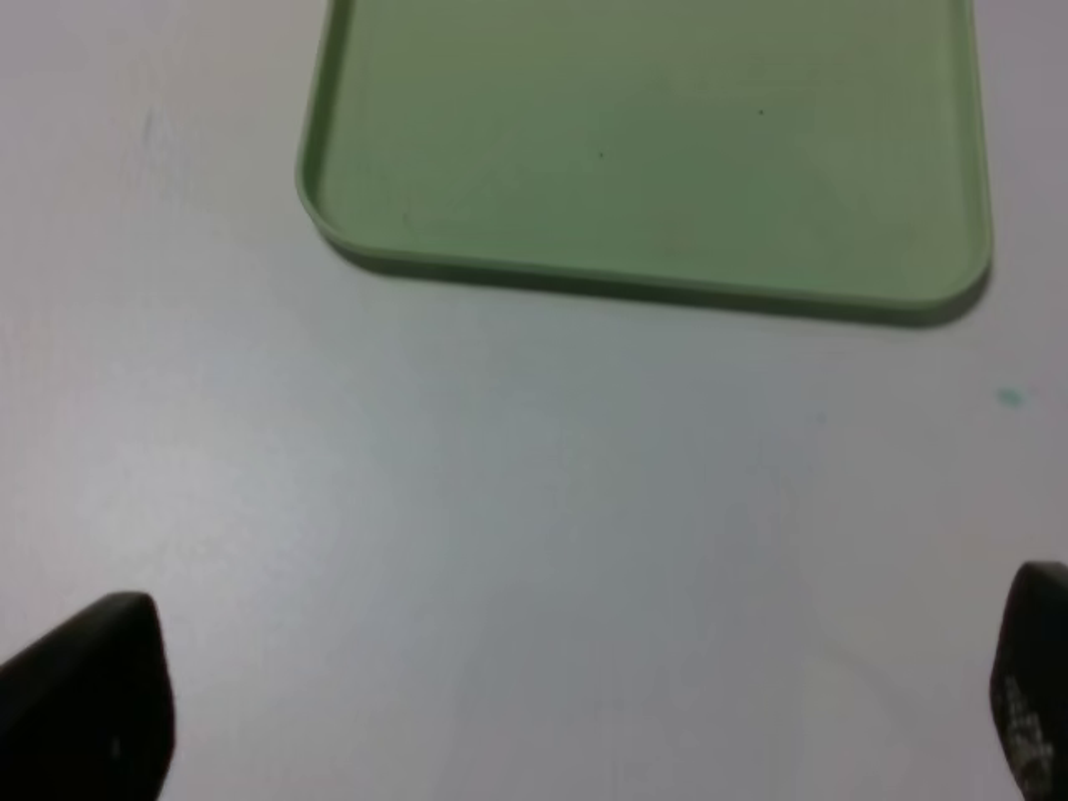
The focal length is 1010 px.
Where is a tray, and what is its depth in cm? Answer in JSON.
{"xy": [649, 282], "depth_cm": 37.1}
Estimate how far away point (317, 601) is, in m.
0.332
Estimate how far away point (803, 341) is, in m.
0.376
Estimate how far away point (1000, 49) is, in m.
0.428
